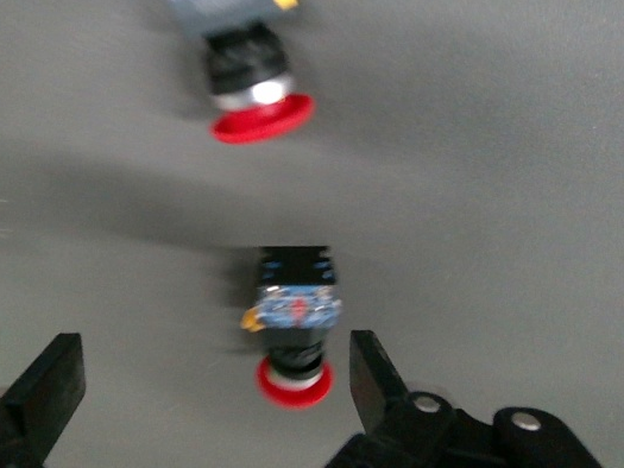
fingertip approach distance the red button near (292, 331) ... 42 millimeters
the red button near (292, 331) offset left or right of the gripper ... right 31 millimeters
